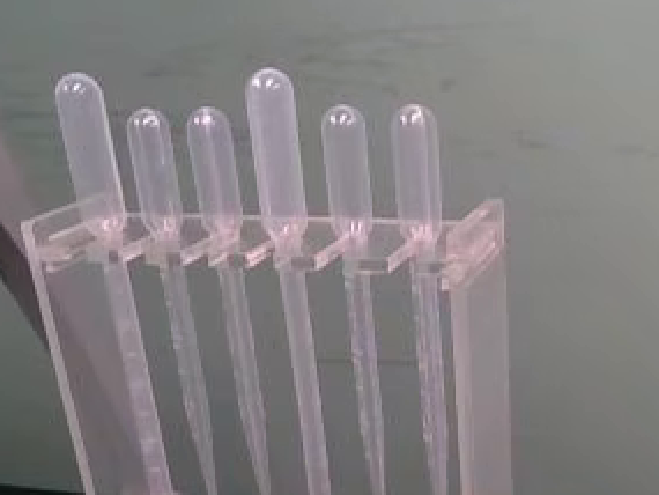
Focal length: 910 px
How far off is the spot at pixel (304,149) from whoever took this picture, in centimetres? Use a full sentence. The depth of the spot at pixel (304,149) is 72.7 centimetres.
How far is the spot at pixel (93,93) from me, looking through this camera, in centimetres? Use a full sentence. By my estimate, the spot at pixel (93,93) is 31.6 centimetres from the camera.
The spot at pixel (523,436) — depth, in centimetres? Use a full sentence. From the viewpoint of this photo, the spot at pixel (523,436) is 72.2 centimetres away.
